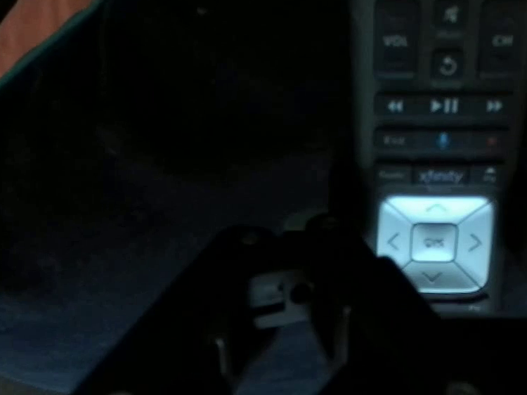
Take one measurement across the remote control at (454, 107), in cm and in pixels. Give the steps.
Real size ≈ 4.7 cm
Edge pixels: (355, 105), (523, 110)
Size in pixels = √((523 − 355)² + (110 − 105)²) = 168 px
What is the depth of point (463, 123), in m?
0.144
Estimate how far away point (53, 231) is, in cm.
18.2
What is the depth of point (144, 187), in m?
0.177
